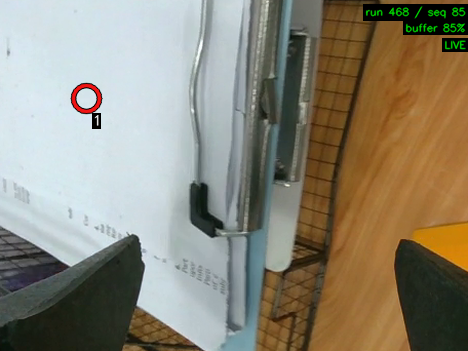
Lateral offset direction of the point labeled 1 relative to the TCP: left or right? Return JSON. {"result": "left"}
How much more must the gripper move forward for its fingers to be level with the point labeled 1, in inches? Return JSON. {"result_in": 2.9}
